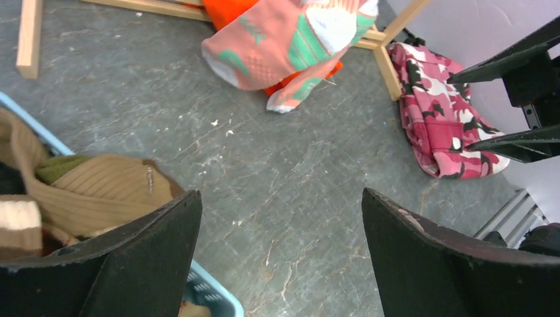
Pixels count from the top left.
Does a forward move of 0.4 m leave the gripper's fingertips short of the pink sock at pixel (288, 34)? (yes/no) no
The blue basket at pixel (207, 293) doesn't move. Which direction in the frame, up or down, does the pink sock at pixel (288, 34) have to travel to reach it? down
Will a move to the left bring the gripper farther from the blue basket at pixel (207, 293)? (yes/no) no
